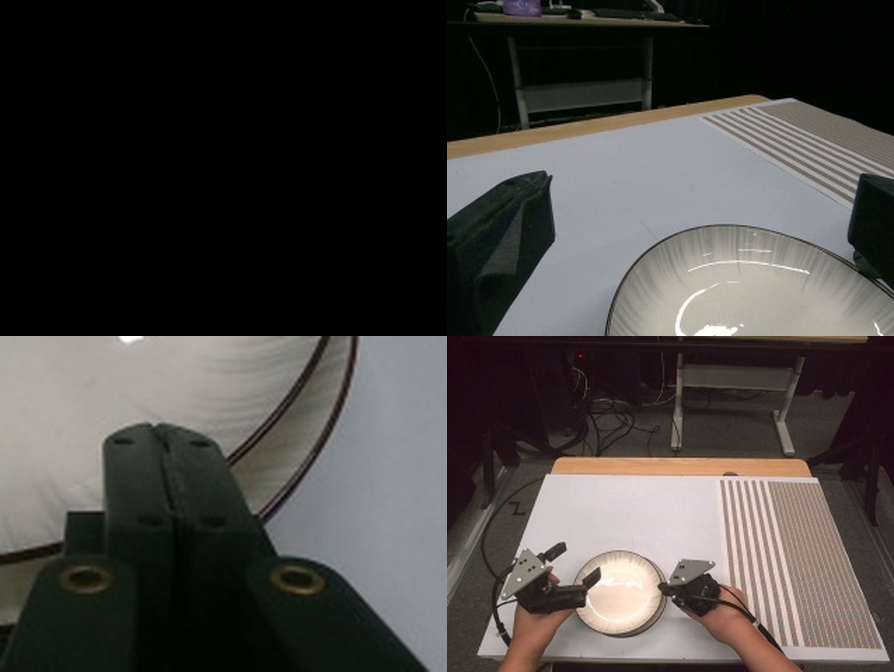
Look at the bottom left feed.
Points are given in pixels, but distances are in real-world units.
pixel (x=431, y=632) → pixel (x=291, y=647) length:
10.9 centimetres
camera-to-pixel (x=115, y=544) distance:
7.8 centimetres
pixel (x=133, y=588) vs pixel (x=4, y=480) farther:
Pixel (x=4, y=480)
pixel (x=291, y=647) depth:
6.4 centimetres
